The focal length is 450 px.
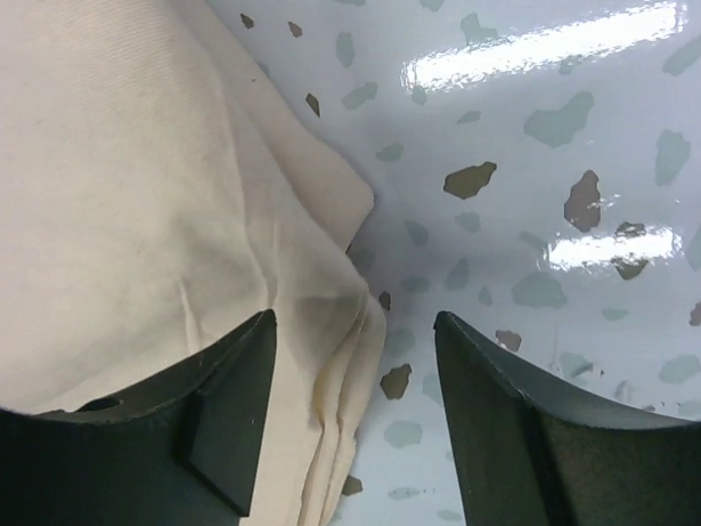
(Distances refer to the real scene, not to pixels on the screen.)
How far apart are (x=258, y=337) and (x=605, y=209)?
12.3 centimetres

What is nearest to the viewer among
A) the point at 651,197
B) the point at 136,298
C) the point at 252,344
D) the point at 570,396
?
the point at 570,396

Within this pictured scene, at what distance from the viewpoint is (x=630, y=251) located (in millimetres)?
153

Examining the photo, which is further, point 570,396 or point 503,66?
point 503,66

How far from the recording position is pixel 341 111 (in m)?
0.168

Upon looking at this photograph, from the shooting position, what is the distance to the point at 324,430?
0.204 metres

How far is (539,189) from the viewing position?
15.6 cm

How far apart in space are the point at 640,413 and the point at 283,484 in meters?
0.194

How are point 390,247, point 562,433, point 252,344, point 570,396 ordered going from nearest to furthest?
point 562,433
point 570,396
point 252,344
point 390,247

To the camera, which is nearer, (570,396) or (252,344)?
(570,396)

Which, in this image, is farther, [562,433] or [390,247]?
[390,247]

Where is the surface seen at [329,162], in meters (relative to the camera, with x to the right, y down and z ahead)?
(-0.008, -0.038, 0.172)

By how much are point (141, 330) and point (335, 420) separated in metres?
0.103

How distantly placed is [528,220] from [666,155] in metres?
0.046

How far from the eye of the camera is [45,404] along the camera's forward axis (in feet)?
0.850

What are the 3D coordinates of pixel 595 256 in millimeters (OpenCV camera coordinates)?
(87, -2, 157)

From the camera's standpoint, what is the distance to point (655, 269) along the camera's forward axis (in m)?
0.153

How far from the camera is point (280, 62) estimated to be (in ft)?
0.553

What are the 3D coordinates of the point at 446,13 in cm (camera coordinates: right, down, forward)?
(3.2, -8.3, 14.8)

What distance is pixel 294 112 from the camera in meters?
0.173

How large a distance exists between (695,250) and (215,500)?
0.163 meters

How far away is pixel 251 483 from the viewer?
0.113m
